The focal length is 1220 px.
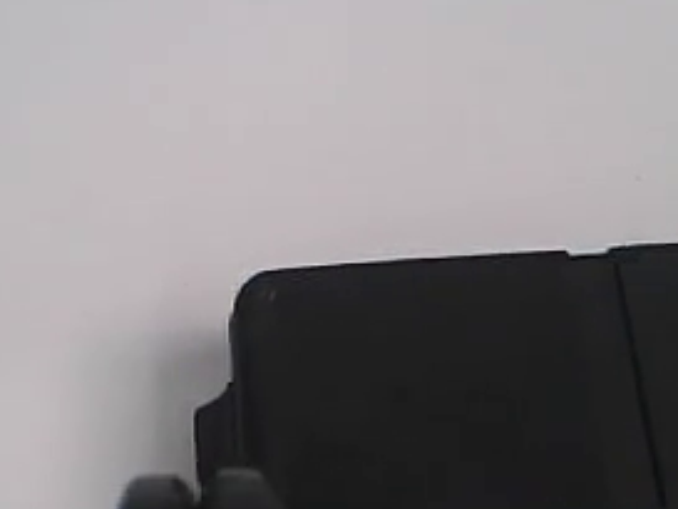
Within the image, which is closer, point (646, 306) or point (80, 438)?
point (646, 306)

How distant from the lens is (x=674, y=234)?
0.439 m

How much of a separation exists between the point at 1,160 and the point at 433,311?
0.603ft

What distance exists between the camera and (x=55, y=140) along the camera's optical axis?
0.454 m

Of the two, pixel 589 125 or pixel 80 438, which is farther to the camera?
pixel 589 125

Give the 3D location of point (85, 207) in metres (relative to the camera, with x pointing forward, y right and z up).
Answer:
(0.442, -0.093, 0.018)

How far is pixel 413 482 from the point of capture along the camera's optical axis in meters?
0.342

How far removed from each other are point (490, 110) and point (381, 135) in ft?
0.133

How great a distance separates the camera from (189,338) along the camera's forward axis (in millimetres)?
421

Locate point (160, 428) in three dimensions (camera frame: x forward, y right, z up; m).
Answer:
(0.407, -0.060, -0.059)

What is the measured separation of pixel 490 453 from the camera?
34.7 centimetres

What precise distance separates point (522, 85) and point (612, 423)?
157mm

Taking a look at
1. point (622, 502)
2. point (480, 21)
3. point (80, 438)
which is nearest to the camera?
point (622, 502)

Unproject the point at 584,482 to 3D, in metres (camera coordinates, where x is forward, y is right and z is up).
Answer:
(0.344, 0.066, -0.062)

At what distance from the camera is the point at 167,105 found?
46.1 cm

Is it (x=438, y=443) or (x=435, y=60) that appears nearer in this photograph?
(x=438, y=443)

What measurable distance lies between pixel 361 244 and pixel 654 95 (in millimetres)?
120

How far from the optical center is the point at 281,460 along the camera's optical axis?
345 millimetres

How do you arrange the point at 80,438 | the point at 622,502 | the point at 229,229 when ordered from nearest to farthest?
the point at 622,502, the point at 80,438, the point at 229,229

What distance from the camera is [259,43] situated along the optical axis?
18.61 inches

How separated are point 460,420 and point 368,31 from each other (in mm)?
183

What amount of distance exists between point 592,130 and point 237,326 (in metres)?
0.164

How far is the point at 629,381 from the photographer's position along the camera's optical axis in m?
0.357
